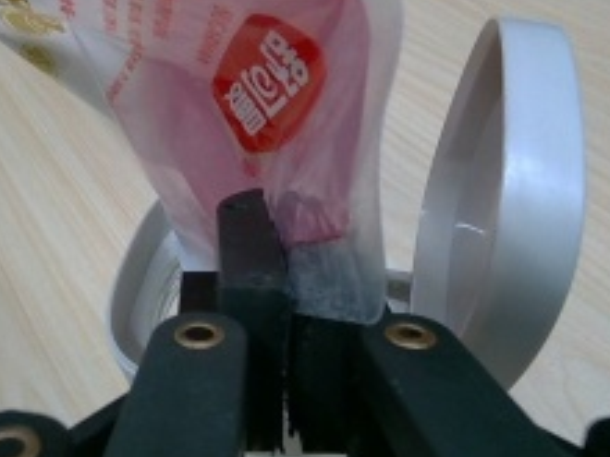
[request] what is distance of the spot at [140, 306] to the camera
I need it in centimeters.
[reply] 17.4 centimeters
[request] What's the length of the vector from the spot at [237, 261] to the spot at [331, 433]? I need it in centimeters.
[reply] 2.7 centimeters
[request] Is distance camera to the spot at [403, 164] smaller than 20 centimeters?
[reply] no
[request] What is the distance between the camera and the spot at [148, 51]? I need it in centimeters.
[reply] 11.8 centimeters
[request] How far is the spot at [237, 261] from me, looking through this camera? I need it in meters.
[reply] 0.088 meters
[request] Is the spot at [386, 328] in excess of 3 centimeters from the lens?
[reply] yes
